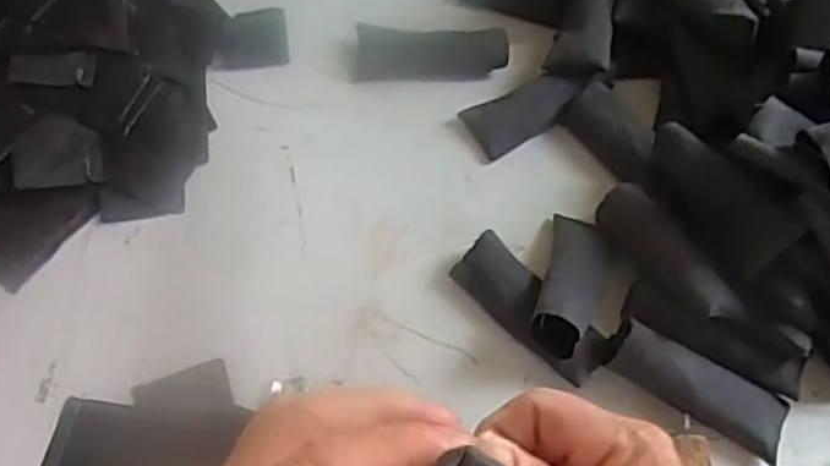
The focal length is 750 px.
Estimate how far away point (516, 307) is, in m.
0.434
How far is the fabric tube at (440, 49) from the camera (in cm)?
54.1
